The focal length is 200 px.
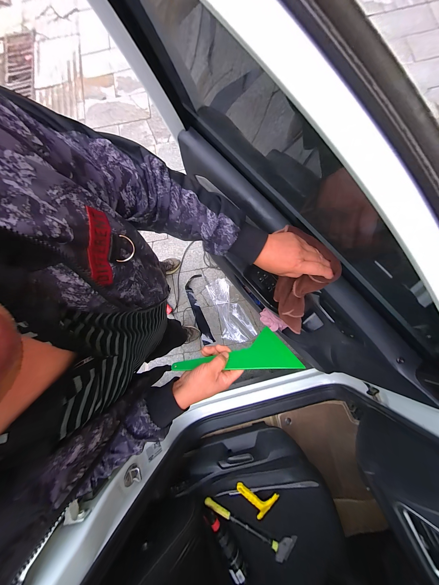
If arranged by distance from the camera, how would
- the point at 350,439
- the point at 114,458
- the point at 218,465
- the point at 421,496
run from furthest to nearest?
the point at 350,439 > the point at 218,465 > the point at 421,496 > the point at 114,458

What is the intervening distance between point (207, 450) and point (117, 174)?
3.663 ft

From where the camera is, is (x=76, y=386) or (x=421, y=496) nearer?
(x=76, y=386)

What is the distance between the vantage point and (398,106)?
0.389 feet

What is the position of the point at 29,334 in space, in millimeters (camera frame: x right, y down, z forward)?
(-160, 35, 166)

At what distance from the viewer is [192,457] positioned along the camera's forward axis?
0.894 meters

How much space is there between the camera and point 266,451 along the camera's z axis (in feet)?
2.840

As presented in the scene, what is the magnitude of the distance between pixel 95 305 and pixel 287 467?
3.217 ft

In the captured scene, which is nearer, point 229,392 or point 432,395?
point 432,395

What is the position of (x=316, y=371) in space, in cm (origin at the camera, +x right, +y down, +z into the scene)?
(54.6, 44.5, 110.5)

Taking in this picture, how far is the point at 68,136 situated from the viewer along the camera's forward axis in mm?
222

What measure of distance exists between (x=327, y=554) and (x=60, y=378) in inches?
39.46

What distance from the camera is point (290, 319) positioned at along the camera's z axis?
55.8 cm

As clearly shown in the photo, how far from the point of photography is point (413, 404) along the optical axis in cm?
62.8

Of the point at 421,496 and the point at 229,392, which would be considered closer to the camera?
the point at 421,496

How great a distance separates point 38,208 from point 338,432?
1509 millimetres

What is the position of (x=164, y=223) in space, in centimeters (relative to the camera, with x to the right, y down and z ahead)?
(-10.7, -13.3, 37.9)

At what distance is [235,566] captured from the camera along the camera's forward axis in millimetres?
730

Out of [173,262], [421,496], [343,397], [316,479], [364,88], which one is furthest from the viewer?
[173,262]

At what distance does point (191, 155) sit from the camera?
51.7 centimetres

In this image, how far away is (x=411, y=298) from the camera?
50.7 cm

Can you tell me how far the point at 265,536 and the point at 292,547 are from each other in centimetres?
10.8

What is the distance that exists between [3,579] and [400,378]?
648 mm
